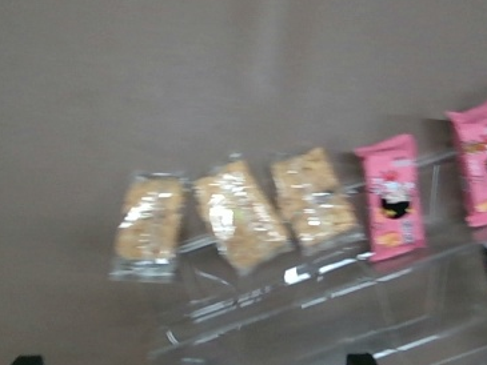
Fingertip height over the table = 17 in
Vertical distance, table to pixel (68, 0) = 0 in
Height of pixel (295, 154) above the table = 0 in
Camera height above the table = 23 in
